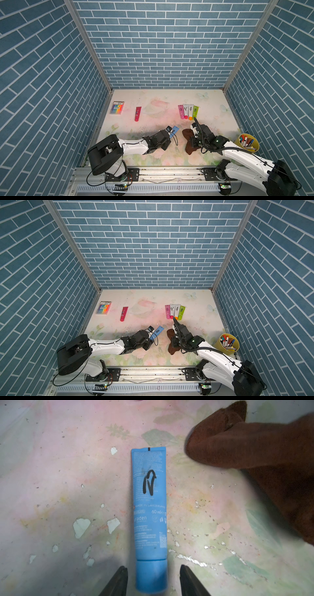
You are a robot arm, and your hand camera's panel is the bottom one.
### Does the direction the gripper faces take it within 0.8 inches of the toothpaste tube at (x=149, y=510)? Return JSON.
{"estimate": false}

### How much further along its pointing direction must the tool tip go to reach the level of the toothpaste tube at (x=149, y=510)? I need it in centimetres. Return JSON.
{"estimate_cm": 2.9}

